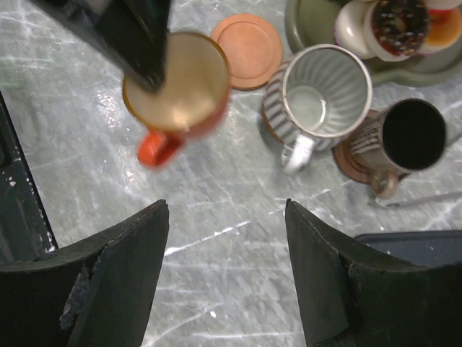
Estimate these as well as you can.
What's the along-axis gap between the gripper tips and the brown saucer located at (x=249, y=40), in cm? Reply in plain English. The along-axis distance from the fingertips to the brown saucer located at (x=249, y=40) works out to 25.4 cm.
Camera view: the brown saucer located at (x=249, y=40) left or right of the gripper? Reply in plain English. To bring the tool in line with the brown saucer located at (x=249, y=40), nudge it right.
